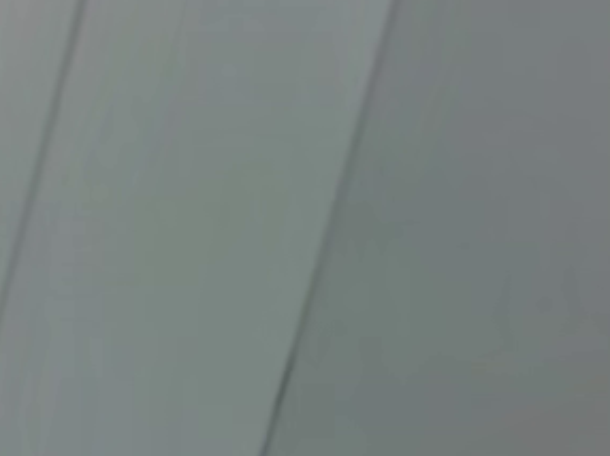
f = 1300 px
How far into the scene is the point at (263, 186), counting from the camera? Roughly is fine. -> roughly 93 centimeters
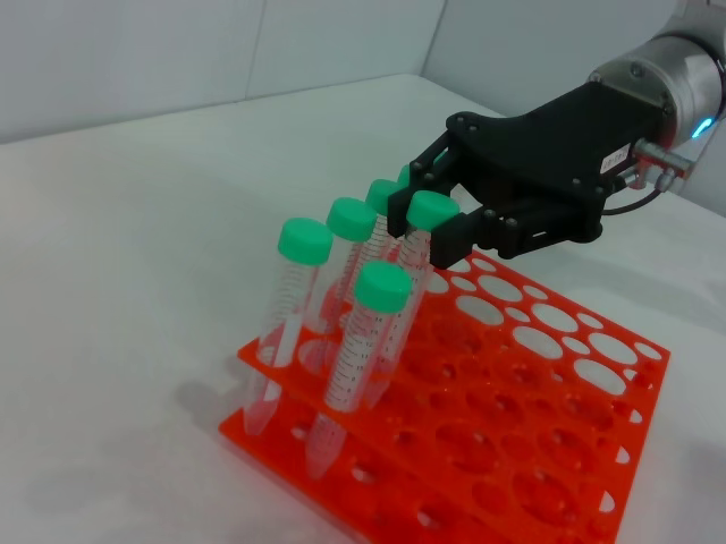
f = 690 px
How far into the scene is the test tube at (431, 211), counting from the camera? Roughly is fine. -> roughly 30 centimeters
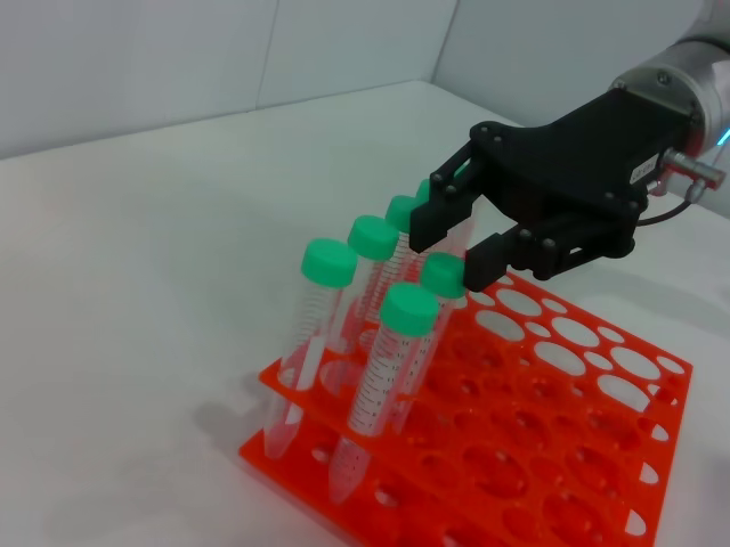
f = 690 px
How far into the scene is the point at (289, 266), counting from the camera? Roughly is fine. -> roughly 48 centimeters
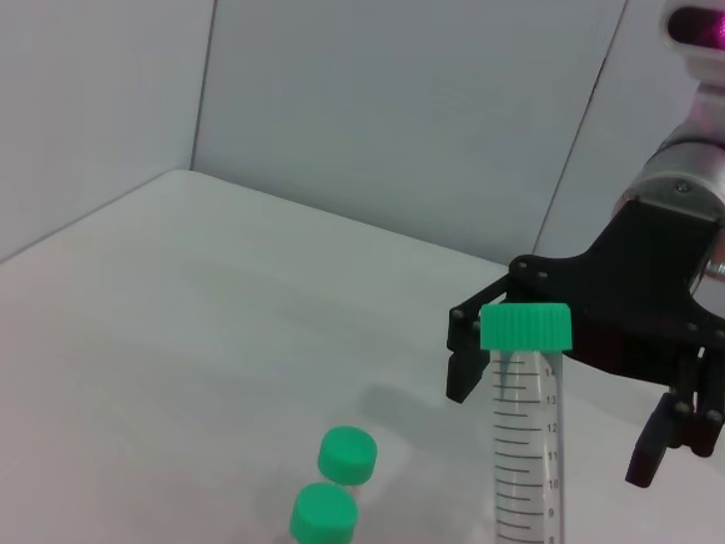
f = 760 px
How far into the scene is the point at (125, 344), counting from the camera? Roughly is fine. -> roughly 51 centimeters
